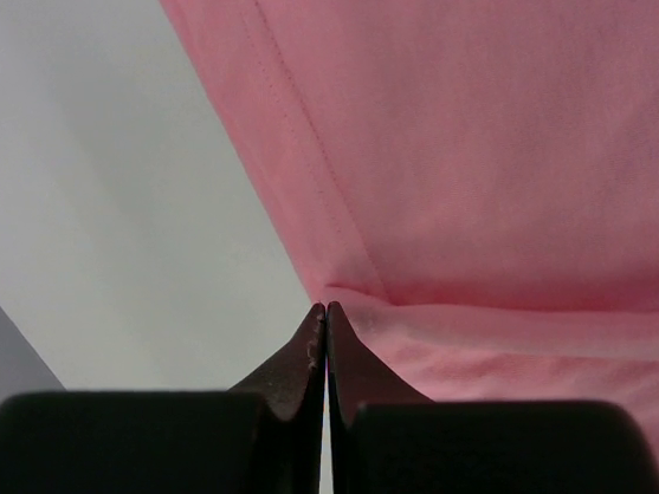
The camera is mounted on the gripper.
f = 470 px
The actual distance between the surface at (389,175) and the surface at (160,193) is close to 3.5 in.
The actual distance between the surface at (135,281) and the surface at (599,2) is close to 7.5 in.
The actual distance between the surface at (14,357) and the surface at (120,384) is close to 3.3 in.
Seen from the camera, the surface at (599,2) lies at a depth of 4.0 in.
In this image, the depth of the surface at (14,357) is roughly 11.0 in.
